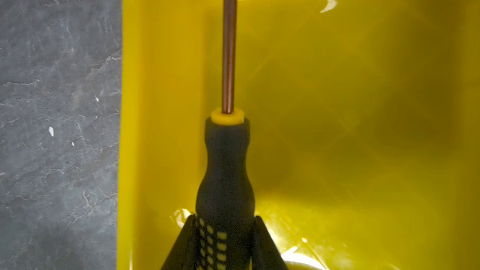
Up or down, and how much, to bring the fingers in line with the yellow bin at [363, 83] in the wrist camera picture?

5.6 centimeters up

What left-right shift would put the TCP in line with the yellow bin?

9.0 centimeters to the right

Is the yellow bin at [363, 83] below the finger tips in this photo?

no

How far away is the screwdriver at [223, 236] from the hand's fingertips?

3.0 centimeters

